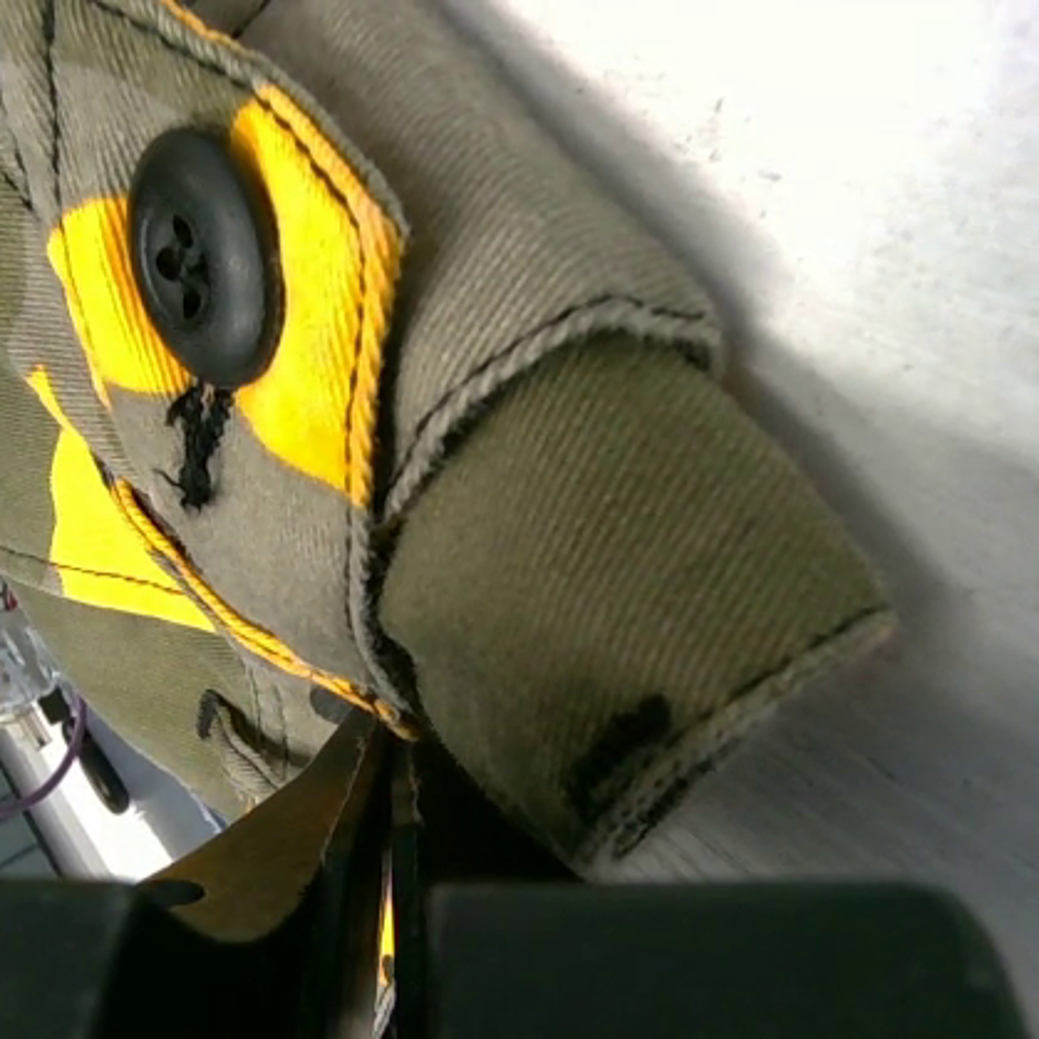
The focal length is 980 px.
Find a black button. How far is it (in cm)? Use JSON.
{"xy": [204, 254], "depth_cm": 6.9}
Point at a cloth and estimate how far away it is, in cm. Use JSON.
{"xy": [502, 526], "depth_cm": 6.4}
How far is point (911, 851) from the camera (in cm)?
7.8
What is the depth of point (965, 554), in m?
0.061
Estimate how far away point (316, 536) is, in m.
0.079
